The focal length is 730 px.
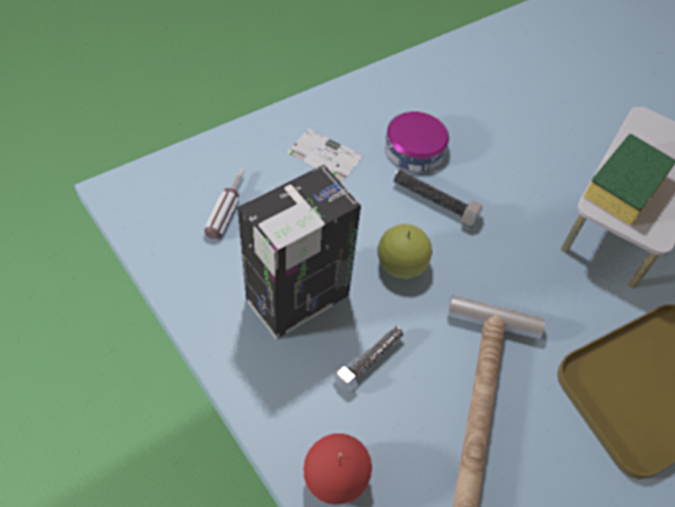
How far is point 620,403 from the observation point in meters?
0.79

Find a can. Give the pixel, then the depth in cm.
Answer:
(416, 141), 95.2 cm

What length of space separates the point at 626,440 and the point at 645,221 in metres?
0.25

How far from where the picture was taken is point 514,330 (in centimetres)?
82.3

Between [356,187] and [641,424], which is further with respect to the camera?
[356,187]

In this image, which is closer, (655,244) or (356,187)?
(655,244)

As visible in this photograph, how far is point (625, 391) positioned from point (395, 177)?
383mm

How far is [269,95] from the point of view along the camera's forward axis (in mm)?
2160

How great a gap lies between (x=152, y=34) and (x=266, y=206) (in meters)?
1.75

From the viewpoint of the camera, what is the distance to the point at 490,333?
80.8cm

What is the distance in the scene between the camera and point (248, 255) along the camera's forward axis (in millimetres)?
750

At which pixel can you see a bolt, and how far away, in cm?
[440,198], 91.7 cm

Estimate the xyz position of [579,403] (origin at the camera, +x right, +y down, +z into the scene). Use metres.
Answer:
(0.266, 0.165, 0.778)

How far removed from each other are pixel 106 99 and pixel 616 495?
1.79 m

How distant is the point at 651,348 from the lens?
833 mm

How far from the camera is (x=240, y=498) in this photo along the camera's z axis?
151.1 cm

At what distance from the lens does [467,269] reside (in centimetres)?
88.6

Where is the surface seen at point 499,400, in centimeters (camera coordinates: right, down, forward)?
(17.8, 16.2, 79.0)

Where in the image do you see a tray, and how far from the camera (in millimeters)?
(655, 389), 803 millimeters
